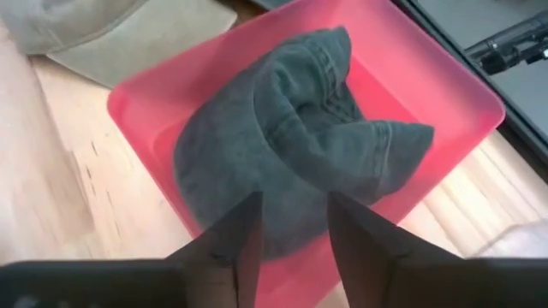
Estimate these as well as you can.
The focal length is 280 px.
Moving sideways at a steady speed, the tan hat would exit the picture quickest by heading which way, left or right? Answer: left
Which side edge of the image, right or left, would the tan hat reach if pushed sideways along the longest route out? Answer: right
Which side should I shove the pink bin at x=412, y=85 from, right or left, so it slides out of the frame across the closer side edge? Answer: left
